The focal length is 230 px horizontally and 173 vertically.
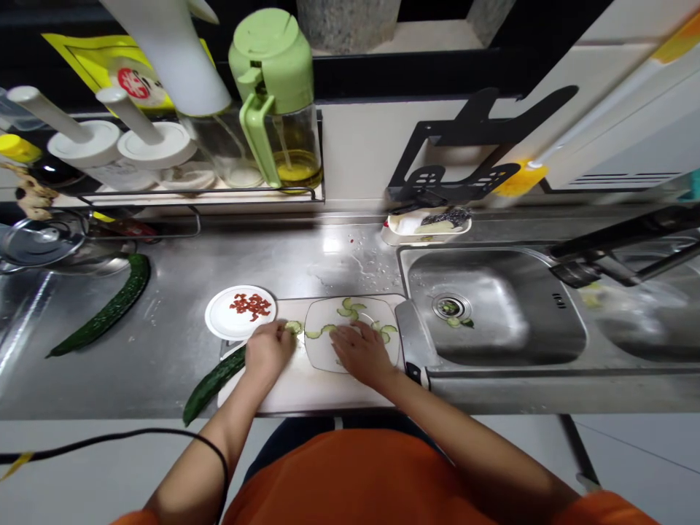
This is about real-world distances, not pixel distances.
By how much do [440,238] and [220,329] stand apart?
550 mm

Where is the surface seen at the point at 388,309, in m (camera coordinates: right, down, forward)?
(0.077, 0.130, 0.499)

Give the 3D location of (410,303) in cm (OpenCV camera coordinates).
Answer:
(12.8, 11.6, 52.6)

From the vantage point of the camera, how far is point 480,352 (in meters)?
0.679

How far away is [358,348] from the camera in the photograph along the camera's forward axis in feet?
1.288

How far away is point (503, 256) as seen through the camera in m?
0.683

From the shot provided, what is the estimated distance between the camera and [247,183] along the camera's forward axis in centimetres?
31.0

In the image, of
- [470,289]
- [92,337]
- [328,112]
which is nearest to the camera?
[328,112]

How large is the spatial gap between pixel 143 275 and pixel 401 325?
59.7 centimetres

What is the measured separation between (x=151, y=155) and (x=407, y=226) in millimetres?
479

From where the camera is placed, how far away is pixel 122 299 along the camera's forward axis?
0.444m

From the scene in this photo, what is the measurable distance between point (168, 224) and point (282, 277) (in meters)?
0.377

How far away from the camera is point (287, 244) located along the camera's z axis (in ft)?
1.862

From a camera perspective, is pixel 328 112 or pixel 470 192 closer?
pixel 328 112

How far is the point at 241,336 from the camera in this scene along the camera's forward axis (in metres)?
0.456

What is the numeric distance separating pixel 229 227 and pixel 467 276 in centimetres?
72.9

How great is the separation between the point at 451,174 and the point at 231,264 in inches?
21.08

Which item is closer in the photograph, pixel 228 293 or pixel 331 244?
pixel 228 293

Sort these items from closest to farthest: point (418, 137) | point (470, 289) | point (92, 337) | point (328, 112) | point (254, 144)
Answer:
point (254, 144) → point (328, 112) → point (418, 137) → point (92, 337) → point (470, 289)

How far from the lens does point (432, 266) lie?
2.516ft

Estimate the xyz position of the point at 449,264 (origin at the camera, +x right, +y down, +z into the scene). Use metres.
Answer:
(0.303, 0.007, 0.769)

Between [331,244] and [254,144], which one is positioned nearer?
[254,144]

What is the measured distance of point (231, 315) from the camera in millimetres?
467
